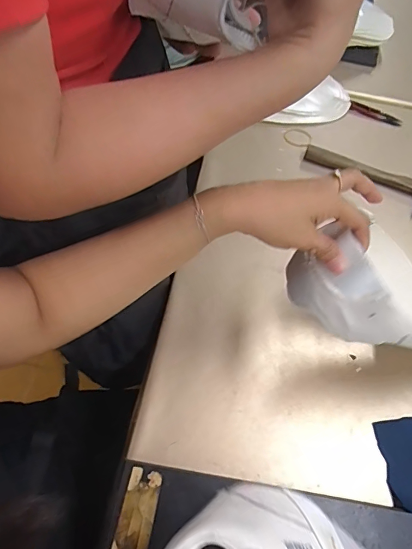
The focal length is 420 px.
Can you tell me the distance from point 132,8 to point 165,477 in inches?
15.94

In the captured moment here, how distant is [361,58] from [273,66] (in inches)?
24.98

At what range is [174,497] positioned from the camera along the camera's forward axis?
0.396 metres

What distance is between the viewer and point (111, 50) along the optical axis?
33.1 cm

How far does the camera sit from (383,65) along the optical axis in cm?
81.7

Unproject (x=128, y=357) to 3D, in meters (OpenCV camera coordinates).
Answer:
(-0.098, 0.105, 0.528)

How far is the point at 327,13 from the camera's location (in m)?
0.263

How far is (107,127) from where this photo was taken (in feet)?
0.858

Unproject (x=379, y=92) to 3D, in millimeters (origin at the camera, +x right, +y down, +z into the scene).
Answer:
(331, -347, 793)

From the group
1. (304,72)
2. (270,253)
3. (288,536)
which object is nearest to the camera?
(304,72)

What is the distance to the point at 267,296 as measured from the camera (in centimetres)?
53.6

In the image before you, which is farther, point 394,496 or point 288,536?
point 394,496

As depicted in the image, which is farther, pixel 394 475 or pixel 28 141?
pixel 394 475

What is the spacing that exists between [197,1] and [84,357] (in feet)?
1.273

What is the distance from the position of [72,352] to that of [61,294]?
0.555 feet

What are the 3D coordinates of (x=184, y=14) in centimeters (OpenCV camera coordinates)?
(-1.5, -17.8, 28.9)

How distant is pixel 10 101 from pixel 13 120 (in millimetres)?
11

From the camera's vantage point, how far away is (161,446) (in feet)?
1.435

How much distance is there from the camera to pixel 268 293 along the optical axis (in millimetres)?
537

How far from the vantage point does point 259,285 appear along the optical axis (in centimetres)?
53.9

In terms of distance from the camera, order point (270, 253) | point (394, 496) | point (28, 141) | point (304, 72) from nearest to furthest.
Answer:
point (28, 141)
point (304, 72)
point (394, 496)
point (270, 253)

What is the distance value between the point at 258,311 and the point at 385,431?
0.199 metres

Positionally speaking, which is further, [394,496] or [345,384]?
[345,384]
